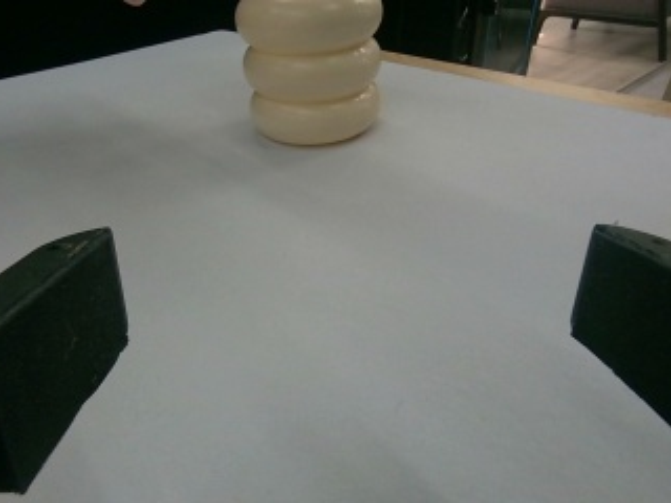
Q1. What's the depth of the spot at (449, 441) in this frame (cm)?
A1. ~14.9 cm

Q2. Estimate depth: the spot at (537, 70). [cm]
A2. ~271.6 cm

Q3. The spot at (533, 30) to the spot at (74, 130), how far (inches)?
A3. ~85.9 in

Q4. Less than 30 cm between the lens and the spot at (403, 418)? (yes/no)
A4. yes

